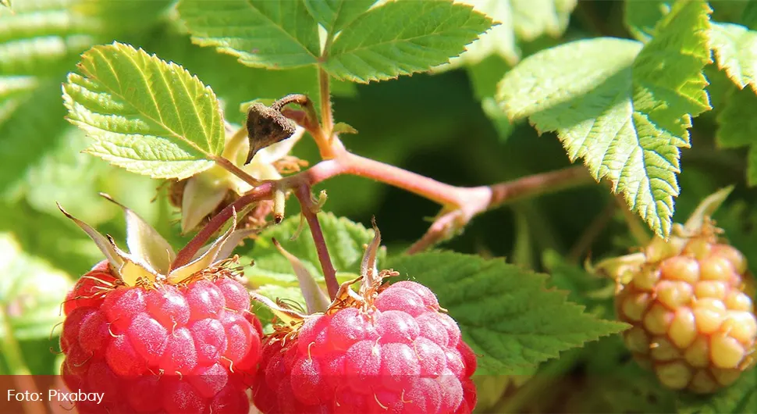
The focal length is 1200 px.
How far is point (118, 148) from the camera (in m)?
0.10
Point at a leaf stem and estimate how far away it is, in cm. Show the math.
Pixel: (412, 183)
Opposite edges: (178, 255), (593, 180)
Span in pixels = sqrt((593 - 178)**2 + (255 - 180)**2) = 422 px
Real span ~ 4.3 cm
Depth = focal length * real span / span in pixels = 1200 * 4.3 / 422 = 12.2 cm
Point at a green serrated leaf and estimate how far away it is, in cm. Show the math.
Pixel: (504, 308)
Opposite edges: (389, 259), (616, 332)
Span in pixels = sqrt((616 - 389)**2 + (332 - 259)**2) = 238 px
Real span ~ 2.3 cm
Depth = focal length * real span / span in pixels = 1200 * 2.3 / 238 = 11.6 cm
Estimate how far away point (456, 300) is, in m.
0.12
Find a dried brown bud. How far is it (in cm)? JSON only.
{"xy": [266, 128], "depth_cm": 9.8}
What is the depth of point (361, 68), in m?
0.11
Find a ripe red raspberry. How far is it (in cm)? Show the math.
Pixel: (370, 358)
Opposite edges: (259, 369), (470, 349)
Span in pixels = sqrt((470 - 259)**2 + (369 - 349)**2) = 212 px
Real span ~ 1.7 cm
Depth = focal length * real span / span in pixels = 1200 * 1.7 / 212 = 9.6 cm
